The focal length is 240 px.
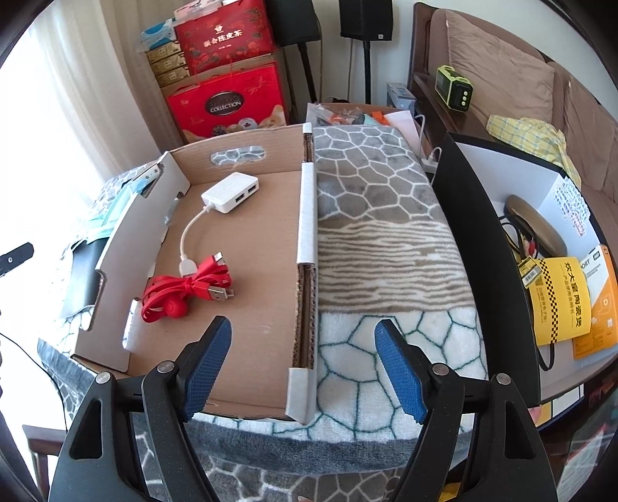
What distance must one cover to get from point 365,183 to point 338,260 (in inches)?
4.11

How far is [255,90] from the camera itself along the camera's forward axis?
1.716ft

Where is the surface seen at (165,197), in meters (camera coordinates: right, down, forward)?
(-0.159, -0.069, 0.237)

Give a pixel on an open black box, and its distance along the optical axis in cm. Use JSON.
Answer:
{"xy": [498, 247], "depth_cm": 15.8}

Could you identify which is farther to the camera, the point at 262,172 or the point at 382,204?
the point at 262,172

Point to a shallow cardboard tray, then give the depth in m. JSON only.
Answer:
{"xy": [270, 278], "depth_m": 0.193}

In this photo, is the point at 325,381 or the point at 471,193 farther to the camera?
the point at 471,193

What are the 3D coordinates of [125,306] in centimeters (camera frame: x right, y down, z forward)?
(-16.3, 4.6, 17.2)

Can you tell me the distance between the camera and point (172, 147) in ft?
2.157

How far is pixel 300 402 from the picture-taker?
8.7cm

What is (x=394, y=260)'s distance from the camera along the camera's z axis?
0.192 m

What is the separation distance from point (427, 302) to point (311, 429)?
0.415ft

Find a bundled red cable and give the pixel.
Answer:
(185, 292)

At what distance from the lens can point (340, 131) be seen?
1.038 ft

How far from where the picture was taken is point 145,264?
0.671ft

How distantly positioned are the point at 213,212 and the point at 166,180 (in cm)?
7.5

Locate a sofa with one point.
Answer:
[502, 73]

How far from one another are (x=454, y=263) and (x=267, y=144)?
223mm

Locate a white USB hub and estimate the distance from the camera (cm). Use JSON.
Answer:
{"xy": [231, 192], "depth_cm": 23.4}

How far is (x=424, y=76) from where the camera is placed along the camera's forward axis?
629mm

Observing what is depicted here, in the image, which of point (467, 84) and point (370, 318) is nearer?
point (370, 318)

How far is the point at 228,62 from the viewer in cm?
50.2
